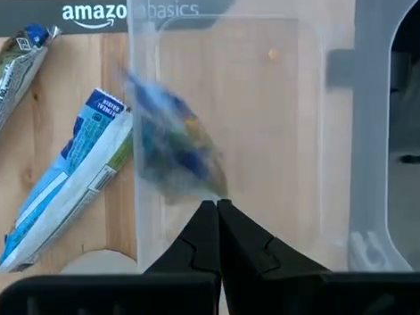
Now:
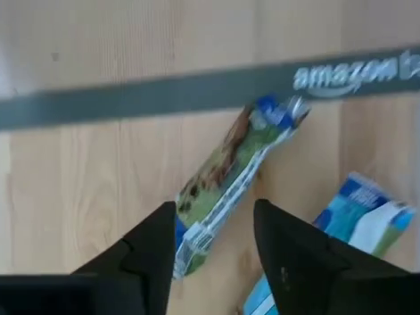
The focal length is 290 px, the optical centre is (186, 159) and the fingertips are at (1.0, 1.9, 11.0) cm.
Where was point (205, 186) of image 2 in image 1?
out of view
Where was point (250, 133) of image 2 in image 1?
[13, 51]
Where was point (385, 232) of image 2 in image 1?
[128, 135]
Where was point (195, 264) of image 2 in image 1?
out of view
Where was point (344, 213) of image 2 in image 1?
[94, 120]
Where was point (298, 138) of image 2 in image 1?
[64, 62]
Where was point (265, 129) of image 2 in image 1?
[28, 49]
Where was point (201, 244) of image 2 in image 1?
out of view
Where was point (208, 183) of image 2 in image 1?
out of view
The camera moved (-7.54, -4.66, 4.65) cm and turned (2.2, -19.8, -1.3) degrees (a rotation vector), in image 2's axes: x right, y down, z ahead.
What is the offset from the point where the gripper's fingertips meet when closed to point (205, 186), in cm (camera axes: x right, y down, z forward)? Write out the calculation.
Same point in image 1: out of view, so can't triangulate
Depth ~ 16.4 cm
Right of the camera = (x - centre x) * depth / focal length = (205 - 186) * 16.4 / 290 = 1.1 cm
Down from the camera = (y - centre y) * depth / focal length = (186 - 159) * 16.4 / 290 = 1.5 cm
Offset = (right, down, depth) - fingertips = (1.1, 1.5, 16.4) - (1.0, 1.9, 11.0) = (0.1, -0.4, 5.4) cm
Between the fingers? no
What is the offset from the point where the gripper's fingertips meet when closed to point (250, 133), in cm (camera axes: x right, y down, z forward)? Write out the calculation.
Same point in image 1: (13, 51)
Lens distortion: small
Without the rotation = (13, 51) rotated by (-2.2, 19.8, 1.3) degrees = (133, 74)
Parallax in x = 133 - 250 = -117 px
Pixels from centre = 133 - 186 = -53 px
Depth = (focal length * move right - pixels from centre * move ahead) / parallax = (290 * (-7.54) - (-53) * 4.65) / (-117) = (-2186.6 - (-246.45)) / (-117) = -1940.15 / (-117) = 16.6 cm
Right of the camera = (x - centre x) * depth / focal length = (250 - 186) * 16.6 / 290 = 3.7 cm
Down from the camera = (y - centre y) * depth / focal length = (133 - 159) * 16.6 / 290 = -1.5 cm
Offset = (right, down, depth) - fingertips = (3.7, -1.5, 16.6) - (1.0, 1.9, 11.0) = (2.7, -3.4, 5.6) cm
Between the fingers? no
